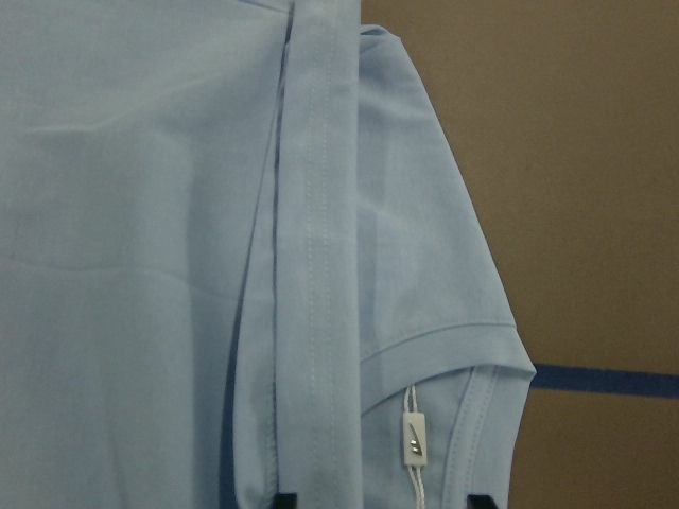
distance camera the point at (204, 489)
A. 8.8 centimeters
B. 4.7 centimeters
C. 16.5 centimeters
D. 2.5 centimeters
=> C.
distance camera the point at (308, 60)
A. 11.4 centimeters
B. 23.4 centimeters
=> B.
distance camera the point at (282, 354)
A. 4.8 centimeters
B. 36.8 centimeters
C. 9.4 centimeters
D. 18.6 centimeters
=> D.
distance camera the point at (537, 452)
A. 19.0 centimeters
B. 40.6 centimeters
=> A.
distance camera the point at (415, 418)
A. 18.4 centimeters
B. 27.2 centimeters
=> A.
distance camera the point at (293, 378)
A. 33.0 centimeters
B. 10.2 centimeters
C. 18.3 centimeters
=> C.
